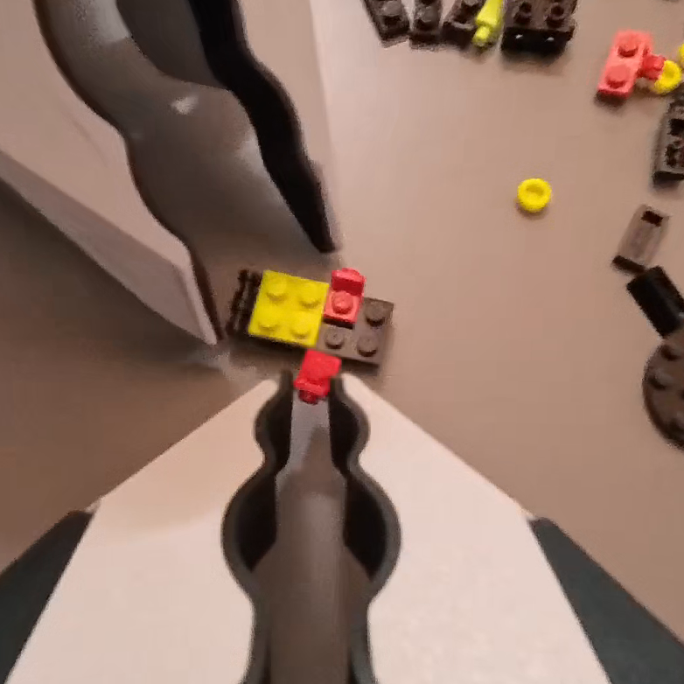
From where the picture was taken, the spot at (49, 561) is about eight centimetres away.
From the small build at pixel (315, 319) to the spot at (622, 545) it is nine centimetres.
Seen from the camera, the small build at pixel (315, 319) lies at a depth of seventeen centimetres.
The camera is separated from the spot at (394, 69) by twenty centimetres.
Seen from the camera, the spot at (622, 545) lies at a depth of sixteen centimetres.
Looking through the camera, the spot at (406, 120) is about twenty centimetres away.
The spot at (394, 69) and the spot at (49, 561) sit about sixteen centimetres from each other.
